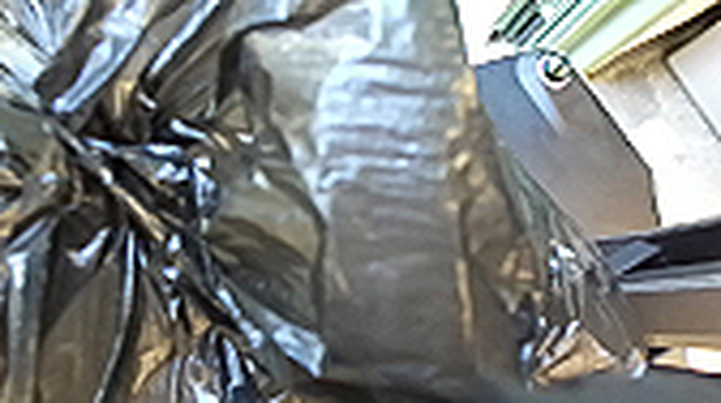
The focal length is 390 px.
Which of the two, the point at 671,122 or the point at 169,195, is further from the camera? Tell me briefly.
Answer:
the point at 671,122
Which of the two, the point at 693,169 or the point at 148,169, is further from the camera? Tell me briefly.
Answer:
the point at 693,169
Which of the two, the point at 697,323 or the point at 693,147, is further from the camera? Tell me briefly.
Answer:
the point at 693,147
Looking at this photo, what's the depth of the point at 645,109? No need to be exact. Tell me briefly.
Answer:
The camera is 107 cm from the point at 645,109.
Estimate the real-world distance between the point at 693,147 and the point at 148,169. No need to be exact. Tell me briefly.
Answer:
Straight line: 137 cm.
